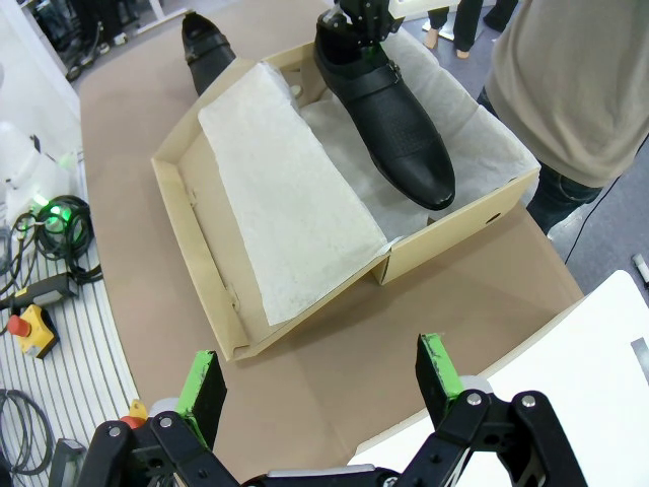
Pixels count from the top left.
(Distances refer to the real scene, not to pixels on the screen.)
distance from the spot at pixel <488, 332> to the spot at pixel <244, 118> is roughly 42.1 centimeters
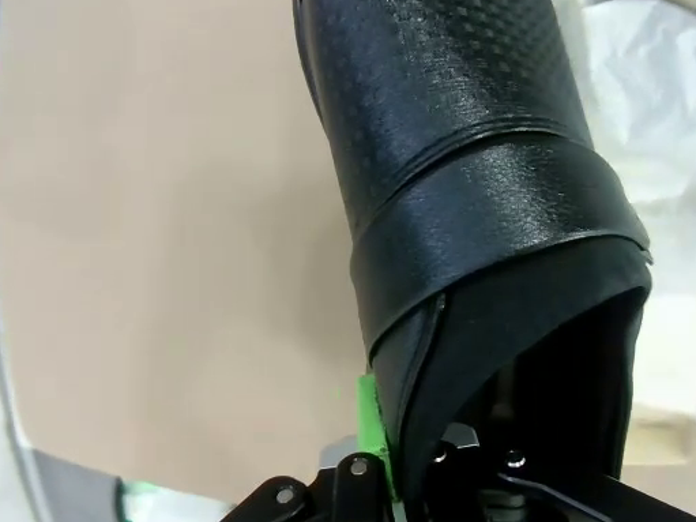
distance from the spot at pixel <651, 191> to the spot at pixel <15, 462> is roughly 212.8 centimeters
